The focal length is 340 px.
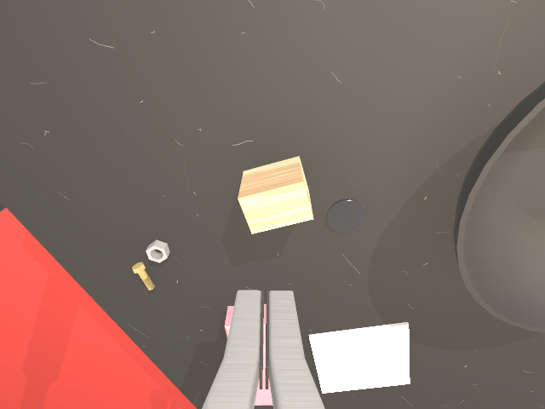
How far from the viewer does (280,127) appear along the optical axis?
0.19 metres

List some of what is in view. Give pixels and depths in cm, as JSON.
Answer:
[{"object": "bolt", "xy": [143, 274], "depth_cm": 24.0}, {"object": "block", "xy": [275, 195], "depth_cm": 17.5}, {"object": "nut", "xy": [156, 255], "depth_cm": 23.5}, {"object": "tile", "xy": [362, 357], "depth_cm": 28.7}]

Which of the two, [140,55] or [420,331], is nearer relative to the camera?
[140,55]

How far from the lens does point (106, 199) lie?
0.22m

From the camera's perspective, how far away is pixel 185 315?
0.27 meters

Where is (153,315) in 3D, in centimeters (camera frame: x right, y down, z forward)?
(-9.4, 8.7, 26.9)

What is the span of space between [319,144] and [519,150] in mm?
112

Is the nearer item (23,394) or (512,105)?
(512,105)

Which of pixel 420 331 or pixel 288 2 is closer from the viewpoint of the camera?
pixel 288 2

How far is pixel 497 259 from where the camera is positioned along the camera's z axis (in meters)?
0.21

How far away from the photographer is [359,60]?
174 millimetres

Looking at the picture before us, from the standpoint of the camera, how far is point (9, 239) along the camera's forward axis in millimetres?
1064

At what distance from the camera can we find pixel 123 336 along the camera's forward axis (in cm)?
128.4

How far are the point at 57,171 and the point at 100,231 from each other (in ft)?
0.15

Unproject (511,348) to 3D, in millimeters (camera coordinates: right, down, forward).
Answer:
(198, 119, 283)

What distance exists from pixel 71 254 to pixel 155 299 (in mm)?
67

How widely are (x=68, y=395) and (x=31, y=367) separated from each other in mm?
214

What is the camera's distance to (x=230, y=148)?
198 millimetres
